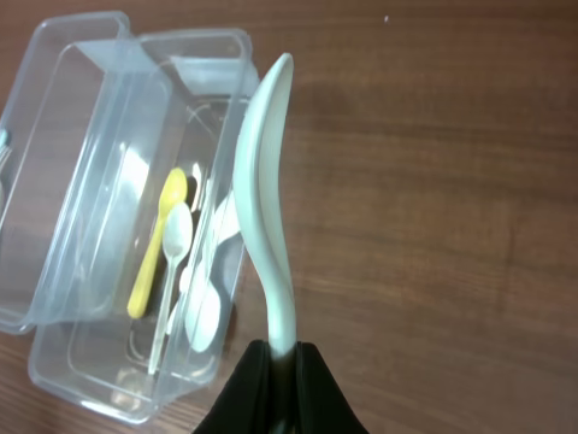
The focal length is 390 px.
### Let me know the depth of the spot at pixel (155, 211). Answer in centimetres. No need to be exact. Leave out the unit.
43

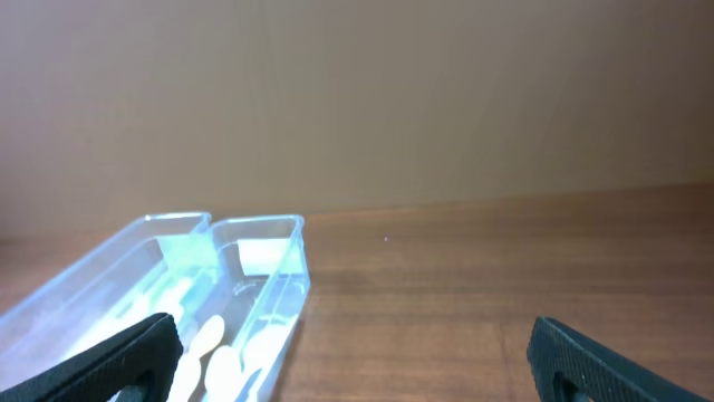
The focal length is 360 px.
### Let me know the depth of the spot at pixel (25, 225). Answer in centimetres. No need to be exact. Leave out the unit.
80

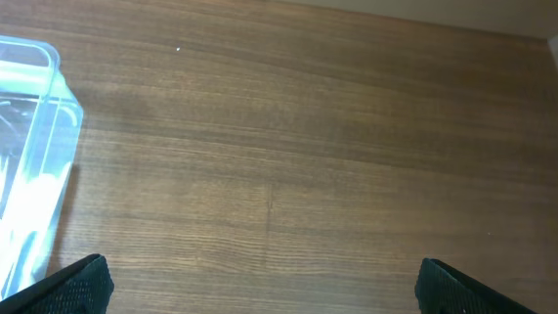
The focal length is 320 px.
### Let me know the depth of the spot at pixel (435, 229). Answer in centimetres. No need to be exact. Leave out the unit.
41

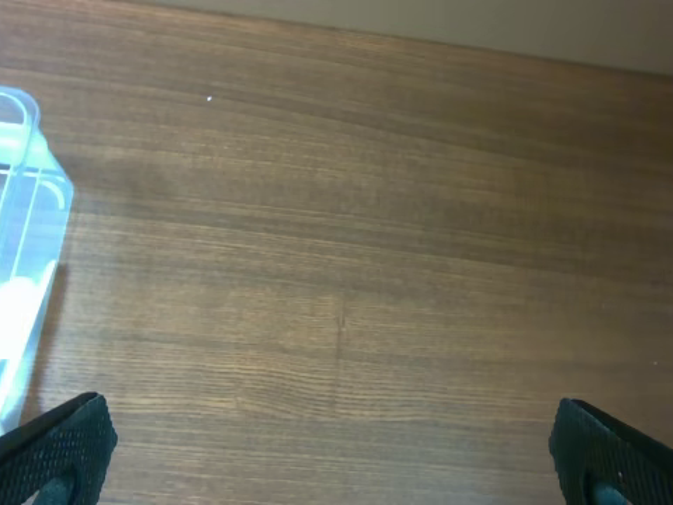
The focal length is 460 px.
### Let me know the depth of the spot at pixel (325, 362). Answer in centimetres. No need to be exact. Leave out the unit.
36

